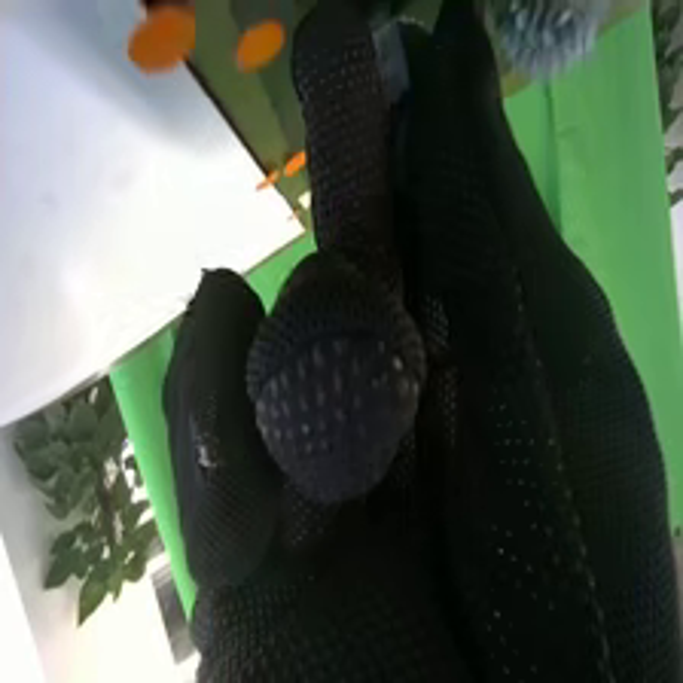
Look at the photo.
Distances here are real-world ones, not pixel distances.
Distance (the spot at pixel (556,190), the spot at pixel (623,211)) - 19.5 centimetres
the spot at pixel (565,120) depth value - 104.9 centimetres
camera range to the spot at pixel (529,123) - 106.4 centimetres
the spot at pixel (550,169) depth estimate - 106.1 centimetres
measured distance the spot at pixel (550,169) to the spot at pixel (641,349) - 41.0 centimetres
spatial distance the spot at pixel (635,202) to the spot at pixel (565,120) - 24.8 centimetres
